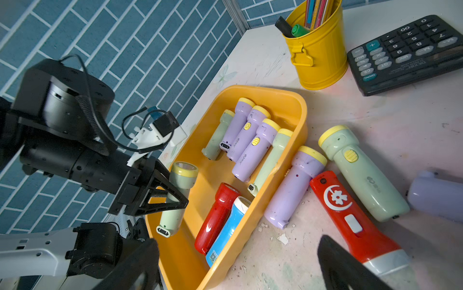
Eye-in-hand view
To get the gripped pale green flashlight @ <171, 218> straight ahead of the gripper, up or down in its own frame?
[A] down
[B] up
A

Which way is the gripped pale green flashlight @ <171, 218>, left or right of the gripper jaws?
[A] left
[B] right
A

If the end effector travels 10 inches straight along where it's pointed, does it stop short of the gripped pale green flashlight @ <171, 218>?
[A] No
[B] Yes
A

